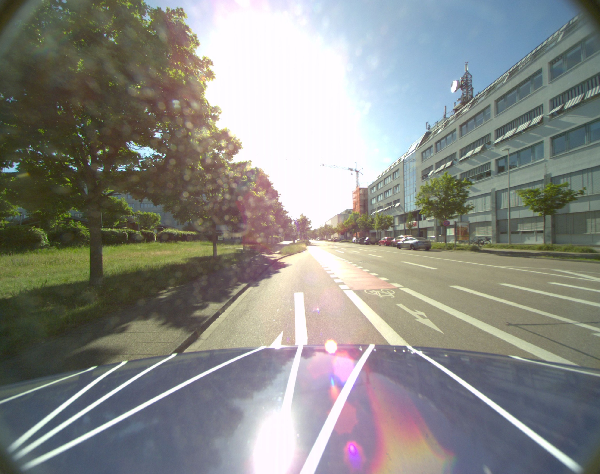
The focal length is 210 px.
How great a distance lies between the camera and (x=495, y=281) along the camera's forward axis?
726 centimetres

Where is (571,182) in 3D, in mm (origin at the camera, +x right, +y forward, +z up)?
(23434, 18233, 4963)

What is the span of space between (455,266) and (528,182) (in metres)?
20.6

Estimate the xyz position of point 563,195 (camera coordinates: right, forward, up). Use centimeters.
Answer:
(2010, 1615, 336)

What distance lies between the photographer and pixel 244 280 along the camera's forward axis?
8114 mm

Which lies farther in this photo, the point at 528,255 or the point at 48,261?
the point at 528,255

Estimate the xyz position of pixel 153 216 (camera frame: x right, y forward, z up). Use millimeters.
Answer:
(-24047, 34238, 3622)

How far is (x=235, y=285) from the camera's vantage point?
7368mm

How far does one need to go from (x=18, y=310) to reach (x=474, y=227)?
126 ft

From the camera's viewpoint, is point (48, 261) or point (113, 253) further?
point (113, 253)

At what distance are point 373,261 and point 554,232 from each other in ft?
66.2

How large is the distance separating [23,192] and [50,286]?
4276mm

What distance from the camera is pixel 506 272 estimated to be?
8649mm

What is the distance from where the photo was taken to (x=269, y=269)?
11917 millimetres

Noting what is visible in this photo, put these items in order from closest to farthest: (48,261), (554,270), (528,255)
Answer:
(554,270) < (48,261) < (528,255)

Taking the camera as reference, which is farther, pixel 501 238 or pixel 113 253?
pixel 501 238

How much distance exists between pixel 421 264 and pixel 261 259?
1049cm

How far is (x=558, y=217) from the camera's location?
63.7 ft

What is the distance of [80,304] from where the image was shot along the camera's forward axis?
481cm

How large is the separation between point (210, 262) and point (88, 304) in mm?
8449

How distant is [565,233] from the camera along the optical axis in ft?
62.1

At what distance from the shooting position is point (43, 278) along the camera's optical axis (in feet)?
28.9

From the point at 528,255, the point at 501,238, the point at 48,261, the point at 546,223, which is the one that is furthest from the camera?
the point at 501,238
